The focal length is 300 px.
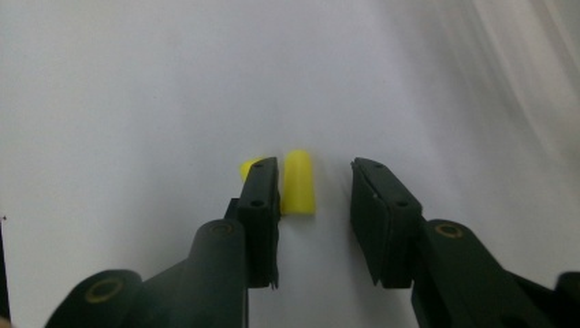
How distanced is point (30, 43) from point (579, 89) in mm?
244

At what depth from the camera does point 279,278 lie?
118 millimetres

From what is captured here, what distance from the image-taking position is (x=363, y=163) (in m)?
0.10

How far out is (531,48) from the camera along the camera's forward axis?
0.12 metres

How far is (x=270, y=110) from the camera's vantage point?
0.13m

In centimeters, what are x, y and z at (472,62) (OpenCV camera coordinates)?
(7.3, -4.1, 11.8)

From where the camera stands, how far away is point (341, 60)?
0.414 ft

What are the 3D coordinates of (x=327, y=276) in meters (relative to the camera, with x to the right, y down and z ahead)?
(0.015, 0.044, 0.116)

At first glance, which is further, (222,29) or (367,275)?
(222,29)

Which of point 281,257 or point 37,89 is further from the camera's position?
point 37,89

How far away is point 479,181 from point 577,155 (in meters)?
0.04

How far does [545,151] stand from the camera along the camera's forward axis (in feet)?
0.36

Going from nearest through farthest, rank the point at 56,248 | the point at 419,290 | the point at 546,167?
the point at 419,290
the point at 546,167
the point at 56,248

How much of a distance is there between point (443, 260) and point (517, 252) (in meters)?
0.07

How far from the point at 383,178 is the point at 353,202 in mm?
14

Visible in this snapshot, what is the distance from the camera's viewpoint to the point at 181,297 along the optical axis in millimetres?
50

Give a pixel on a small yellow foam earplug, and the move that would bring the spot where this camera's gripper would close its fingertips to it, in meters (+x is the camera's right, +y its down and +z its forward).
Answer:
(297, 182), offset (-0.006, 0.001, 0.006)

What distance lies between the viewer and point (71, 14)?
14.8 cm
